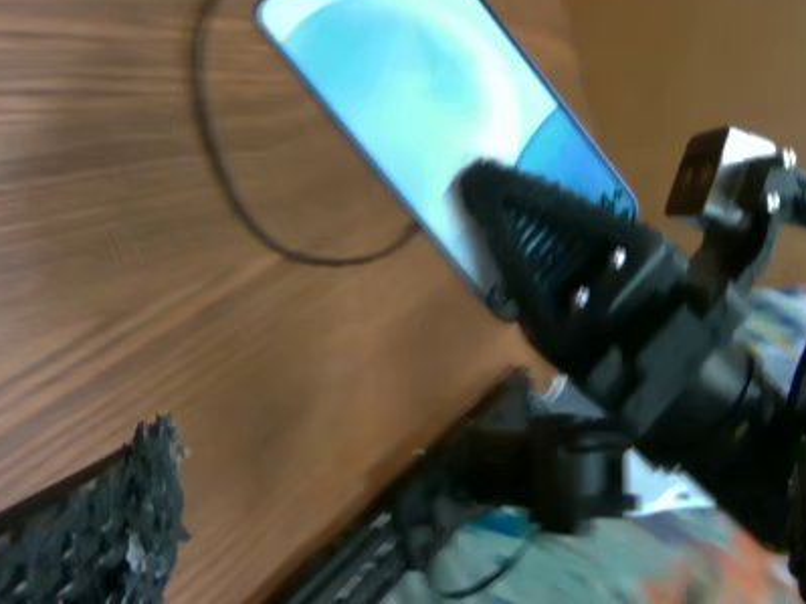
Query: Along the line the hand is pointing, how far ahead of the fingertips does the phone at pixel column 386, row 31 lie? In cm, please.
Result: 18.8 centimeters
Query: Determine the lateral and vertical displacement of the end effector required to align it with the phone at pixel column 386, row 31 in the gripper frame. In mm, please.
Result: left by 41 millimeters / up by 34 millimeters
